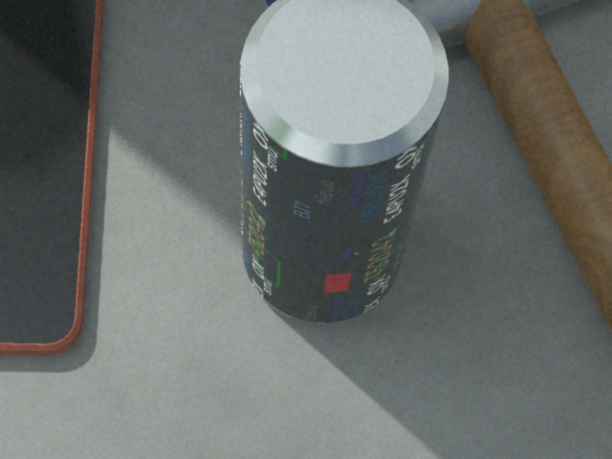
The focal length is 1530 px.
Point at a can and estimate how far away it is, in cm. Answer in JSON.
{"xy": [335, 149], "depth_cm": 37.6}
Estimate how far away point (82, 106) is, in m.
0.516
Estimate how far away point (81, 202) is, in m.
0.503
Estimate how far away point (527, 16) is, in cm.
51.7
